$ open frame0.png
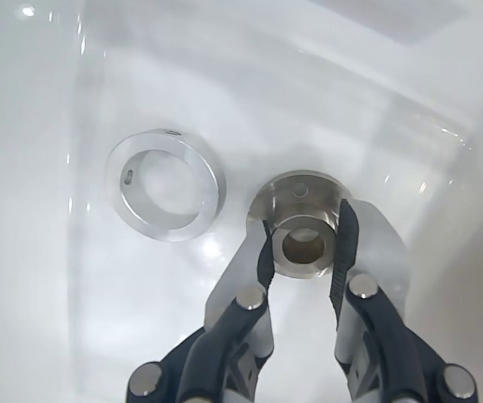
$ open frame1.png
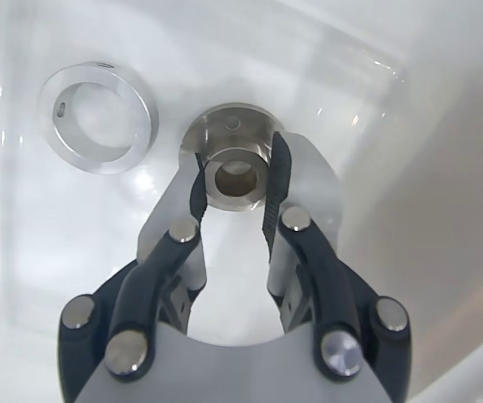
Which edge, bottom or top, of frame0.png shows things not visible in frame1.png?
top
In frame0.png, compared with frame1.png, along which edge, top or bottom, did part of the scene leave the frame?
bottom
